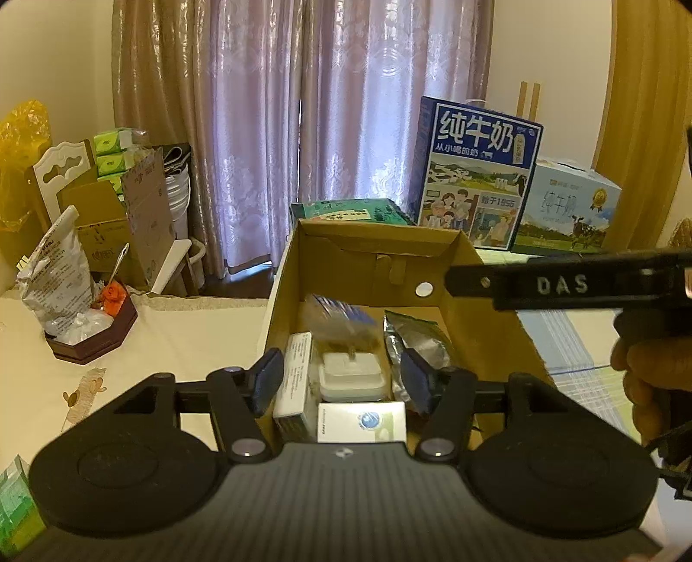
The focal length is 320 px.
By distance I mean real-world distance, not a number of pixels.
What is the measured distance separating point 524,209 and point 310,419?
0.57m

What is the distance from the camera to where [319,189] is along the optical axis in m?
1.51

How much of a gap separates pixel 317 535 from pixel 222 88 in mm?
1557

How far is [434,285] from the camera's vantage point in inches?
17.51

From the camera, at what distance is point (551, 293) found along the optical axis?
0.11m

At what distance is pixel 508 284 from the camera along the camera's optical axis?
12.6 cm

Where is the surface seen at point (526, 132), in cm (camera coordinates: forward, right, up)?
(47.9, 33.3, 26.3)

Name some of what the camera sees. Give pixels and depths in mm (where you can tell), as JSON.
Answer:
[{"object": "silver foil pouch", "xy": [415, 346]}, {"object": "white plug adapter", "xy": [351, 375], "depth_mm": 311}, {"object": "open cardboard box", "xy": [490, 339], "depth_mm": 304}, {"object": "white-green box", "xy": [362, 422], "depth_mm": 238}, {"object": "desk", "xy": [173, 342], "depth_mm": 716}]

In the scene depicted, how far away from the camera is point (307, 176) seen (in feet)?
4.77

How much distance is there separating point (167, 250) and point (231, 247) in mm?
537

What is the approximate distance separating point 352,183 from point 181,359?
1128 millimetres

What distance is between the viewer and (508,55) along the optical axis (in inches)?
37.65

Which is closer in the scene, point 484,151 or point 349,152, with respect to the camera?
point 484,151

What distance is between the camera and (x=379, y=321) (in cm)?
43.2

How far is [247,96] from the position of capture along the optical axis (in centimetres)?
124.9

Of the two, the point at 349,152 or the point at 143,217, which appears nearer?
the point at 143,217

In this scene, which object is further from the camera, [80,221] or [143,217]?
[143,217]

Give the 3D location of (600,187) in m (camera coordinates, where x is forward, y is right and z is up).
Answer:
(0.520, 0.562, 0.195)
